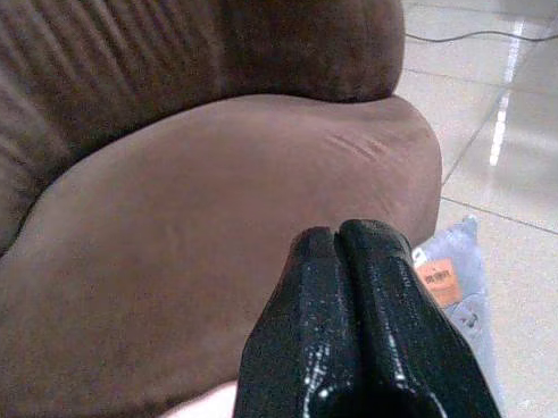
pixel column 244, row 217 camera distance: 58.9 cm
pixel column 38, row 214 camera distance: 71.5 cm
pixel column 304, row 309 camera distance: 6.5 cm
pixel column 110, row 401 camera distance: 49.8 cm
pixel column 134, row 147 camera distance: 79.4 cm
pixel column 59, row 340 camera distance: 52.9 cm
